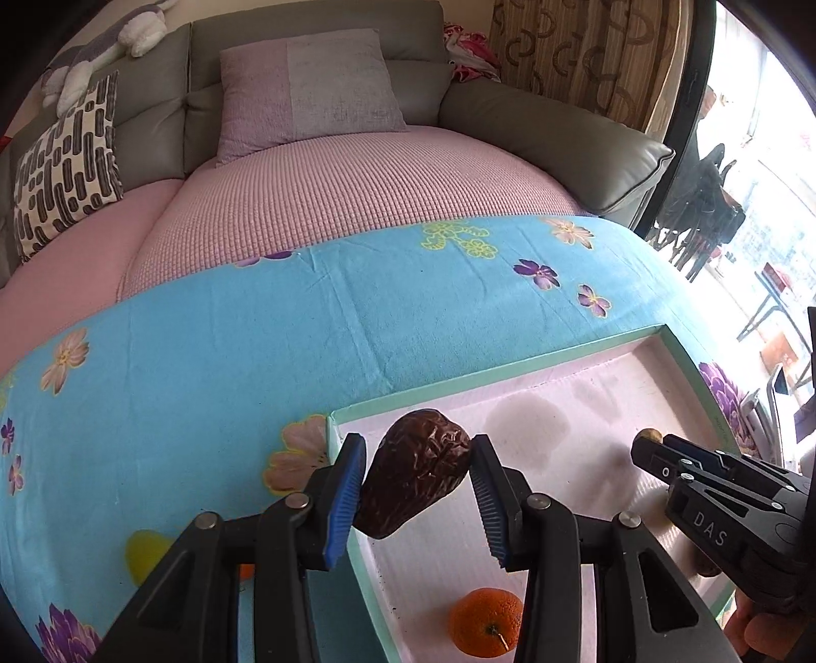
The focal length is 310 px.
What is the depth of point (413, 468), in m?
0.10
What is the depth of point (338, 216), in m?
0.33
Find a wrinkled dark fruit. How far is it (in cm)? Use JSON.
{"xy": [421, 461], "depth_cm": 10.5}
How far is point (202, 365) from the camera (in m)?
0.19
